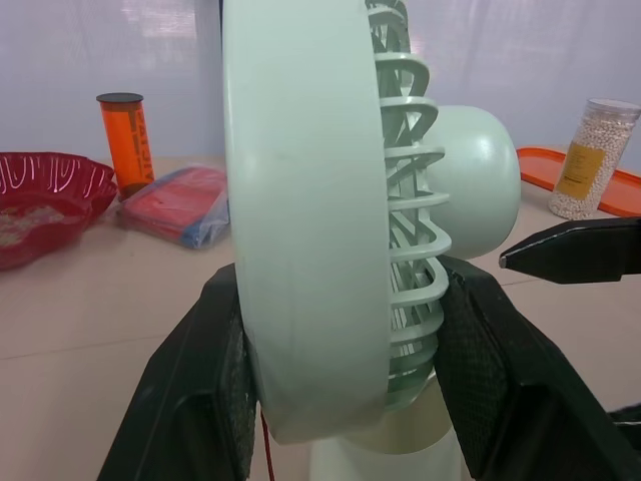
Give the depth of the point at (x=553, y=345) relative to the camera. In mm, please. Just the number.
63
The point at (x=525, y=335) or the point at (x=496, y=194), which one's closer?
point at (x=525, y=335)
How far off is the point at (x=300, y=372) from whoever took this picture (mm)? Just the number.
66
Is the separation between the point at (x=153, y=19) and the camera under 460 mm?
Nope.
